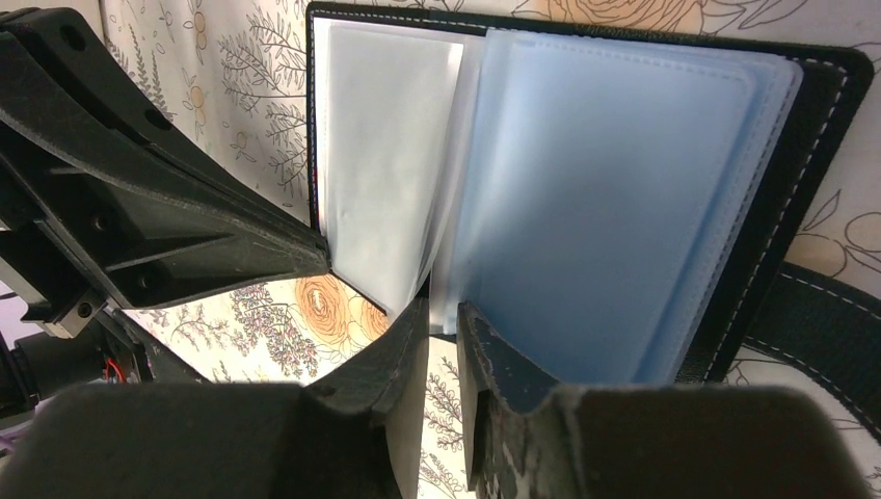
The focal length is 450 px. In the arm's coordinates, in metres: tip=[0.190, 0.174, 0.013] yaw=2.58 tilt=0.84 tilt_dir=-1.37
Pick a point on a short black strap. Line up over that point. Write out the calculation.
Short black strap: at (815, 330)
Where the gripper would land: (449, 306)
Error right in the image ~ 0.095 m
Error up in the image ~ 0.018 m (measured in the arm's xy plane; from this camera angle, the point appears below the landing spot)
Image right, in the arm's axes = (cos(yaw), sin(yaw)) = (cos(2.58), sin(2.58)) = (-0.846, 0.533)
Image up, in the arm's axes = (-sin(yaw), cos(yaw)) = (-0.533, -0.846)
Move = error right * image right + error up * image up = 0.095 * (-0.846, 0.533) + 0.018 * (-0.533, -0.846) = (-0.090, 0.035) m
Goal = tip + move = (0.190, 0.174) + (-0.090, 0.035) = (0.100, 0.209) m
Distance to move = sqrt((-0.090)**2 + 0.035**2) = 0.097 m
Lined up already (within 0.02 m)? 0.097 >= 0.02, so no
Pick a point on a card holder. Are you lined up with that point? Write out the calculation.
Card holder: at (610, 306)
Where the gripper would land: (449, 306)
Error right in the image ~ 0.055 m
Error up in the image ~ 0.017 m
Image right, in the arm's axes = (cos(yaw), sin(yaw)) = (cos(2.58), sin(2.58)) = (-0.846, 0.533)
Image up, in the arm's axes = (-sin(yaw), cos(yaw)) = (-0.533, -0.846)
Move = error right * image right + error up * image up = 0.055 * (-0.846, 0.533) + 0.017 * (-0.533, -0.846) = (-0.056, 0.015) m
Goal = tip + move = (0.190, 0.174) + (-0.056, 0.015) = (0.134, 0.189) m
Distance to move = sqrt((-0.056)**2 + 0.015**2) = 0.058 m
Lined up (within 0.02 m)? 0.058 >= 0.02, so no
